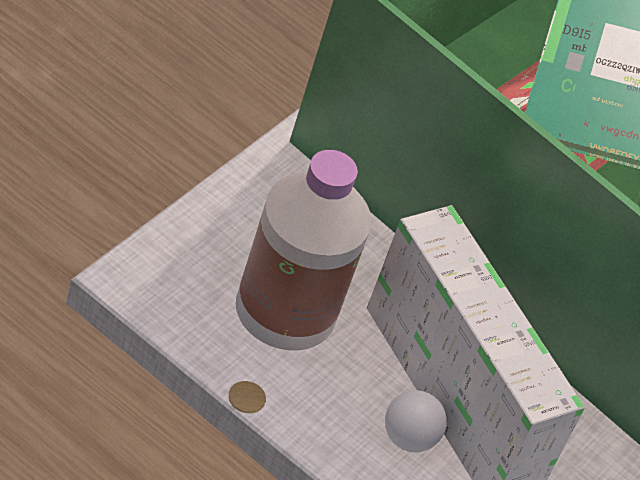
Euclidean distance the coin near (247,397) to the spot at (573,395) (meters): 0.21
depth at the box near (472,350) (meters): 1.45
the box near (472,350) to the spot at (430,417) straight line (meters): 0.05
the coin near (247,397) depth (meters): 1.49
the spot at (355,292) depth (meters): 1.57
the ball near (415,421) depth estimate (meters): 1.47
depth at the spot at (573,395) (meters): 1.43
